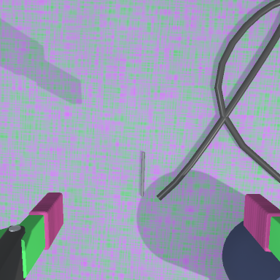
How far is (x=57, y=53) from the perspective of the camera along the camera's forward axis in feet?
0.94

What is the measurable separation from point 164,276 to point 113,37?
25.5 cm

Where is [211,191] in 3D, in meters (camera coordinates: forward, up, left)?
(0.298, -0.053, -0.074)

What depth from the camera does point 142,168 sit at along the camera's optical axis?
0.965 feet

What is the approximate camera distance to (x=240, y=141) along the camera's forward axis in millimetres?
285

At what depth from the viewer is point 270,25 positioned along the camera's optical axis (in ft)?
0.92

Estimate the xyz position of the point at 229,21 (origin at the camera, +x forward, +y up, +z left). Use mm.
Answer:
(281, 115, -87)

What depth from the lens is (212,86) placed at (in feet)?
0.94

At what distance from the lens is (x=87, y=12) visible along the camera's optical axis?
0.28m

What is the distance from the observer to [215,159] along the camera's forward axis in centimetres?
29.4

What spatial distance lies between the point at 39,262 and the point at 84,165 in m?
0.12

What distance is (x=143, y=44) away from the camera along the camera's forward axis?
0.935ft

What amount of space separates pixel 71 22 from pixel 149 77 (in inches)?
3.76

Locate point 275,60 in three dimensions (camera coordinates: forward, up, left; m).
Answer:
(0.283, 0.077, -0.133)

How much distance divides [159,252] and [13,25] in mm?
278

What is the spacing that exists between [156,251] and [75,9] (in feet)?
0.86

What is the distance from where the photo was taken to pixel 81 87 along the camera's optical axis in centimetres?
29.1

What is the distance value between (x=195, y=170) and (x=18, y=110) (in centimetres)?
19.5
